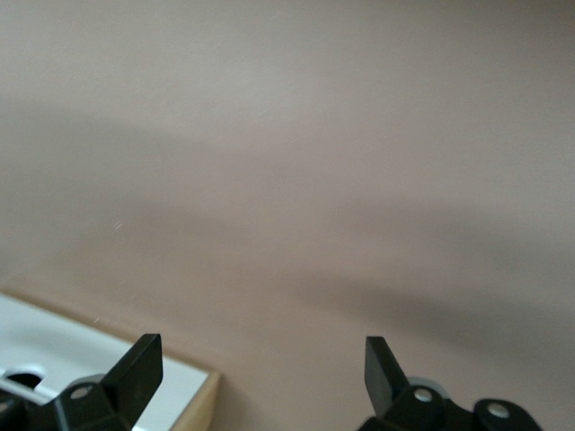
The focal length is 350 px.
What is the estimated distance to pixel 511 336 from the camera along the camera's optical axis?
34.0cm

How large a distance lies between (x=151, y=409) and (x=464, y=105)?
415 mm

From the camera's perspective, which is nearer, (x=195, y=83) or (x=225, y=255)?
(x=195, y=83)

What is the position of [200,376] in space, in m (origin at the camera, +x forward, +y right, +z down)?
(0.400, -0.103, 0.185)

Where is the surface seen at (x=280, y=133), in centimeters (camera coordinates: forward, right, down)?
(35.0, -0.9, -8.4)

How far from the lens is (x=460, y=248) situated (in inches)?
13.16

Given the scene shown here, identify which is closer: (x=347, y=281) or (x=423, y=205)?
(x=423, y=205)

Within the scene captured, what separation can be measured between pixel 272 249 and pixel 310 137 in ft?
0.405

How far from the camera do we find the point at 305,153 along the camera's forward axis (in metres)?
0.348

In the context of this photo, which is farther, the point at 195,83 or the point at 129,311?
the point at 129,311

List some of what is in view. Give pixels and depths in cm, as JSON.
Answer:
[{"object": "white panel", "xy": [80, 356], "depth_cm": 38.5}]

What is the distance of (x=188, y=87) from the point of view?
361 mm

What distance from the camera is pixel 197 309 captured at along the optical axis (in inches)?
16.14

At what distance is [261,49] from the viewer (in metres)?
0.338

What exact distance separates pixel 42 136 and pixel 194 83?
0.681 feet

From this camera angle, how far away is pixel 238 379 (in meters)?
0.417

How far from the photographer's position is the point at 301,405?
0.406 meters

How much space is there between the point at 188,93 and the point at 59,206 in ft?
0.726
